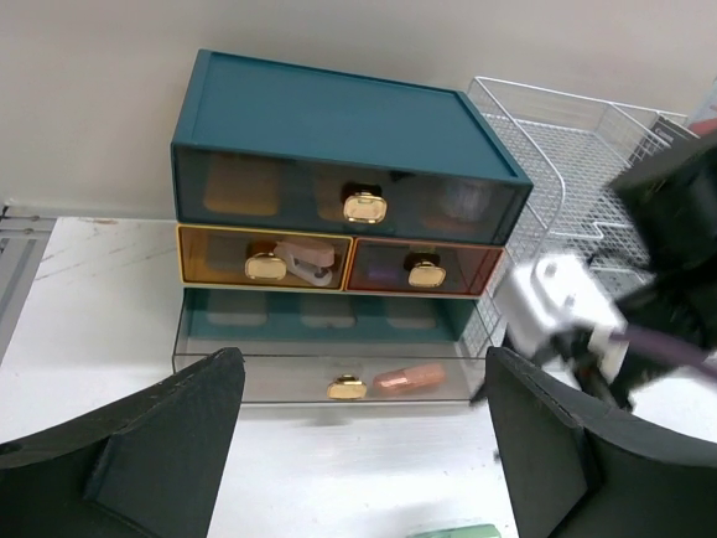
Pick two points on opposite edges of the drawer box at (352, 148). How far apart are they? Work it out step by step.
Real size: about 31.8 cm
Edge pixels: (174, 135), (514, 161)
Size in the image = sqrt((514 - 174)^2 + (161 - 135)^2) = 341 px
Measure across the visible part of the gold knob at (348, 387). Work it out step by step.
Real size: about 3.7 cm
Edge pixels: (328, 387), (367, 387)
Size in the image = 367 - 328 = 39 px
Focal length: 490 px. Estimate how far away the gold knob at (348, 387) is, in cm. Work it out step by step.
Distance = focal length * real size / size in the image = 490 * 3.7 / 39 = 46.5 cm
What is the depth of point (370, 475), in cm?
46.0
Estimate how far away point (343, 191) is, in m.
0.431
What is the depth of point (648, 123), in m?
0.713
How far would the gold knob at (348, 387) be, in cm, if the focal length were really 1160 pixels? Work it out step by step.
Distance = focal length * real size / size in the image = 1160 * 3.7 / 39 = 110.1 cm
